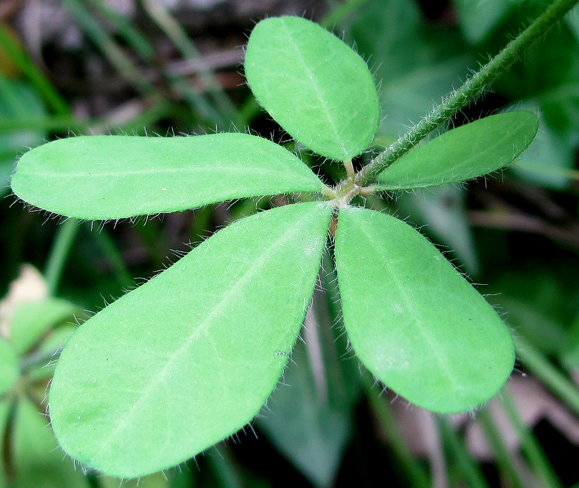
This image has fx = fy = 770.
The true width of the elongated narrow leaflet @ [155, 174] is 5 mm.
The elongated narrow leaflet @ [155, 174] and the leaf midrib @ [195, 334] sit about 12 mm from each other.
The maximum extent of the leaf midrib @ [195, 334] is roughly 21 mm.
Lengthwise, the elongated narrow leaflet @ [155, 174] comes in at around 21 mm.
